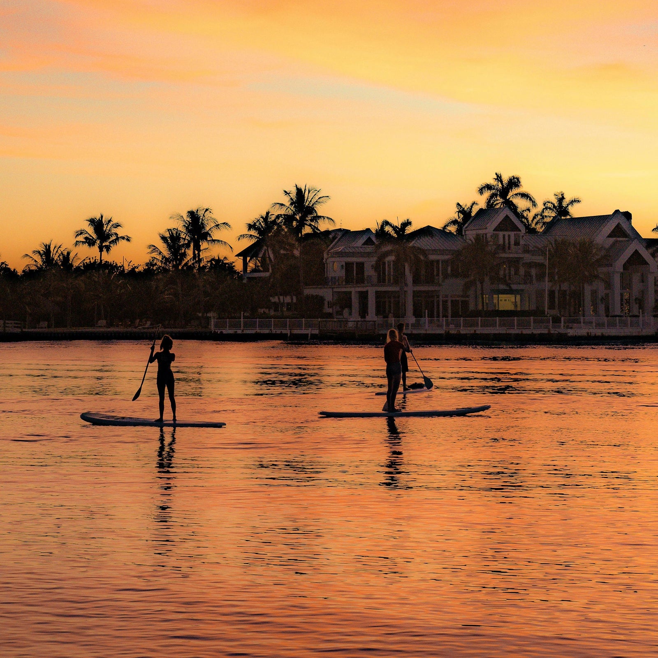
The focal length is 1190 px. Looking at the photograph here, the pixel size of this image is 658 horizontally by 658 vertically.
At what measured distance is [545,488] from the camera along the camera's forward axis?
15734mm

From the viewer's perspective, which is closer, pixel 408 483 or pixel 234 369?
pixel 408 483

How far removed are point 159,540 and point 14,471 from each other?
633cm

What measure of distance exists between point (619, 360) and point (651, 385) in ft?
81.6

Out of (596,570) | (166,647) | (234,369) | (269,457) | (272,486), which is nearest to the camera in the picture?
(166,647)

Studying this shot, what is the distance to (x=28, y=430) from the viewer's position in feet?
80.2

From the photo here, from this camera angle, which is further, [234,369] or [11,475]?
[234,369]

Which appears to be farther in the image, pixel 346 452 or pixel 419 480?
pixel 346 452

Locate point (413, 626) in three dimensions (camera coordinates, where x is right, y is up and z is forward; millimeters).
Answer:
(595, -2108, 8453)

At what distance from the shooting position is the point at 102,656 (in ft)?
25.0

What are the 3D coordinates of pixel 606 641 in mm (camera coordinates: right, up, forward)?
(1869, -2102, 8039)

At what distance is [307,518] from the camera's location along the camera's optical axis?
13.2 metres

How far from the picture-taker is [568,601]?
9.23 metres

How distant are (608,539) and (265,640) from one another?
4.96 m

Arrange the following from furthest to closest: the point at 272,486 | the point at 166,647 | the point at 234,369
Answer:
the point at 234,369
the point at 272,486
the point at 166,647

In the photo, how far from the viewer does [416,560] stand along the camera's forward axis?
1086 centimetres

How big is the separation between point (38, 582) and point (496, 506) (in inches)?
242

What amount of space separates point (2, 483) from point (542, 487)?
23.6 ft

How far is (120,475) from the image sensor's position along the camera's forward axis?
1692 cm

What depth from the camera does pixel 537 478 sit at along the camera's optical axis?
55.1 feet

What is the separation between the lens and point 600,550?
11.3m

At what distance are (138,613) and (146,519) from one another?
4.31 meters

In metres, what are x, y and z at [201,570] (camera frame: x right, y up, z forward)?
(-1.11, -2.10, 10.36)
